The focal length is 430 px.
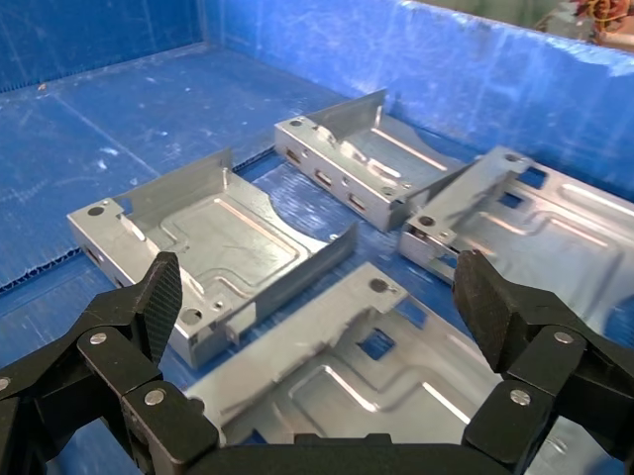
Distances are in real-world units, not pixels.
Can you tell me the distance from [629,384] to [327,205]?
7.89 inches

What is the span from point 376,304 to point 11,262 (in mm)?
197

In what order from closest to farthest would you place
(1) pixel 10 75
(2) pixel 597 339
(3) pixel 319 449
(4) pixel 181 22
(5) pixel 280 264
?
(3) pixel 319 449, (2) pixel 597 339, (5) pixel 280 264, (1) pixel 10 75, (4) pixel 181 22

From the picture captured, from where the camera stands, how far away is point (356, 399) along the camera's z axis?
17.8 centimetres

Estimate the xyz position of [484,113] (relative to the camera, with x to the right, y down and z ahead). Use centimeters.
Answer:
(12.3, -9.1, 32.5)

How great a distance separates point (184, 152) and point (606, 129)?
0.279 metres

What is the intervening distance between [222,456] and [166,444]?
11 mm

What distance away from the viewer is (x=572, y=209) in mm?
273

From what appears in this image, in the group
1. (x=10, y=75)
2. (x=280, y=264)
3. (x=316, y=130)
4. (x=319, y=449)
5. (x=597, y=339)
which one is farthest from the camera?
(x=10, y=75)

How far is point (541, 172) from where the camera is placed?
288 millimetres

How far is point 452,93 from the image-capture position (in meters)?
0.336

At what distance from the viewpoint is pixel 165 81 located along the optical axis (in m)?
0.404

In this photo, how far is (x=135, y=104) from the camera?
36.4 centimetres

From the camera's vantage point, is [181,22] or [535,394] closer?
[535,394]

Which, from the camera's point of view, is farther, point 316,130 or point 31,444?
point 316,130

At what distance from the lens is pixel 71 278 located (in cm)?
22.2

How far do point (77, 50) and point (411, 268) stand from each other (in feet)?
1.231

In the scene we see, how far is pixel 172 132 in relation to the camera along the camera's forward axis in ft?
1.097

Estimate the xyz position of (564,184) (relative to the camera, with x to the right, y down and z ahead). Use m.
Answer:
(0.153, -0.033, 0.277)

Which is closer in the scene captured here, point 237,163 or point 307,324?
point 307,324

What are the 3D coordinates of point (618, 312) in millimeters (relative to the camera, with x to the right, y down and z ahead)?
(149, 37, 221)

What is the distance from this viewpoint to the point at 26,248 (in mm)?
233

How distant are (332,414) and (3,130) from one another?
0.329 meters
